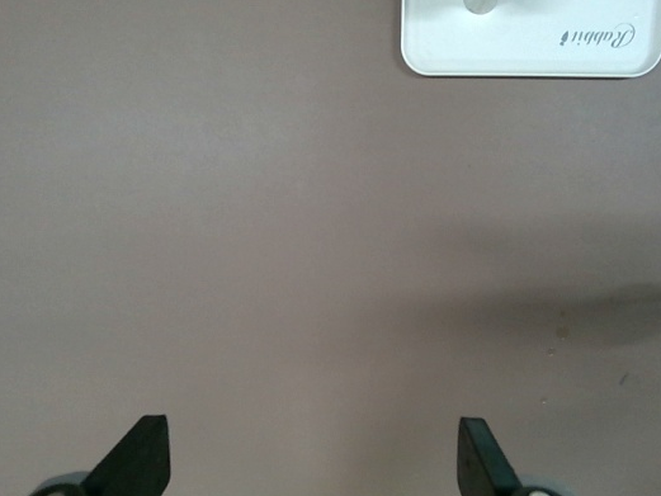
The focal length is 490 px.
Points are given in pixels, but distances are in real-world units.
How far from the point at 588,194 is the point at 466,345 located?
0.245m

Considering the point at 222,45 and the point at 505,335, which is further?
the point at 505,335

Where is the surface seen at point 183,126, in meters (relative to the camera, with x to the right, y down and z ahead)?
(-0.181, -0.149, 0.612)

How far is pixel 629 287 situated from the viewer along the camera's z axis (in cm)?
62.1

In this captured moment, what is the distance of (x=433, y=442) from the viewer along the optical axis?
663mm

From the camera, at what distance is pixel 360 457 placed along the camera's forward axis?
2.199ft

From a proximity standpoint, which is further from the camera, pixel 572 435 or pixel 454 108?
pixel 572 435

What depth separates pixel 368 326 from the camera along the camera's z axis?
0.642m

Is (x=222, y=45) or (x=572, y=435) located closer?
(x=222, y=45)

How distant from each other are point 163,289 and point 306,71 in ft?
1.083

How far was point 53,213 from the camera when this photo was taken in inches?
24.95

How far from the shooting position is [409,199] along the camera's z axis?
61.5cm

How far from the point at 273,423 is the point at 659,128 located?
0.621m

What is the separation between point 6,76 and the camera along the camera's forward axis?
24.01 inches

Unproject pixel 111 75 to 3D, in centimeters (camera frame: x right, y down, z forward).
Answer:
(-26.6, -20.9, 60.5)

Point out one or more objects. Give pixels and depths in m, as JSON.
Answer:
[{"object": "tray", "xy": [594, 4], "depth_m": 0.571}]

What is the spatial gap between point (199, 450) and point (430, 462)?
32.1 cm

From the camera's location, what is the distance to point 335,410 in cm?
66.1
